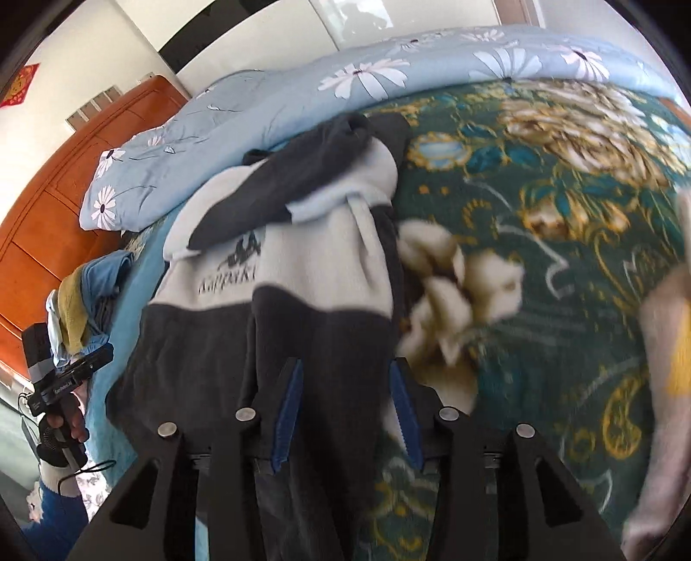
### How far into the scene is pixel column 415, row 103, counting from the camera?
About 327 millimetres.

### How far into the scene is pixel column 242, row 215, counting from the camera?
About 249 millimetres.

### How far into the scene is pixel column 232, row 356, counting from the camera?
About 190 millimetres.

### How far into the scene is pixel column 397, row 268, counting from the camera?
About 175 millimetres.

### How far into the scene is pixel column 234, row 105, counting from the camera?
About 844 millimetres.

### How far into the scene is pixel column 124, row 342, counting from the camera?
About 362 millimetres.

